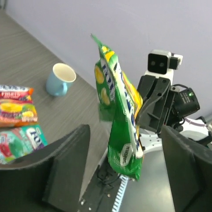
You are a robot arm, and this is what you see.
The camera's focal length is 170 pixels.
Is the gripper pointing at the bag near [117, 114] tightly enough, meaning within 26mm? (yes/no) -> yes
